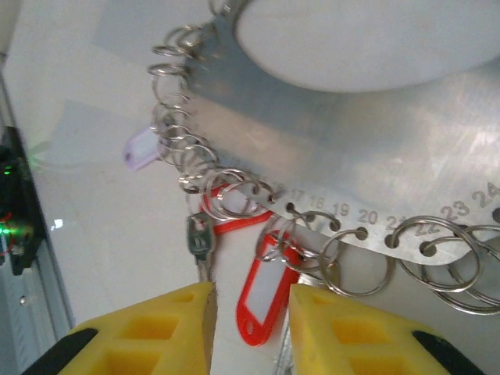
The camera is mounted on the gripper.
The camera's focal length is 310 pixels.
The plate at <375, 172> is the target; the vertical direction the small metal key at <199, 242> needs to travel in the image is up.
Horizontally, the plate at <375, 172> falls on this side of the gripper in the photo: right
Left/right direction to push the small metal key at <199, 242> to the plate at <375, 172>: right.
